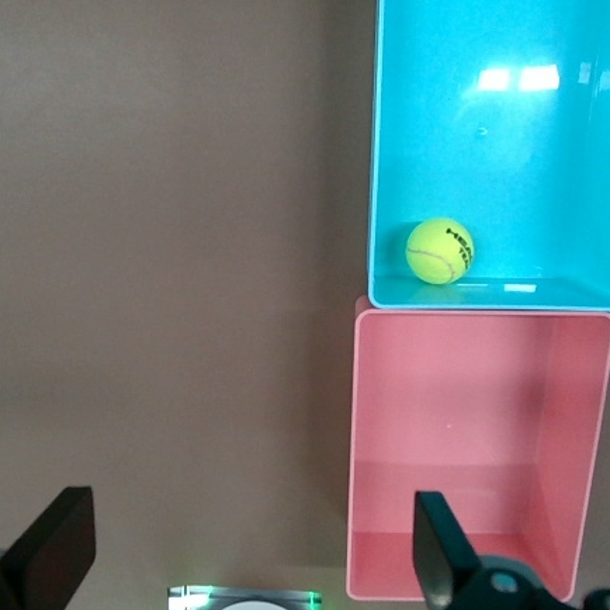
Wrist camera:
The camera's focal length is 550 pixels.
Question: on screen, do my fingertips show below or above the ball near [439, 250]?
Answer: Below

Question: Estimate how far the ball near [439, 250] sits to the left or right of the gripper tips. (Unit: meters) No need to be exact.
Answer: Right 0.16 m

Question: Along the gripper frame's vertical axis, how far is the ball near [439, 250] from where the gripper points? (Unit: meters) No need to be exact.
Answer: Up 0.07 m

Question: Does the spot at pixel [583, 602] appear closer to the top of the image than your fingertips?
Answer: No

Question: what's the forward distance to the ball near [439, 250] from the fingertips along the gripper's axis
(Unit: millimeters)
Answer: Roughly 379 mm

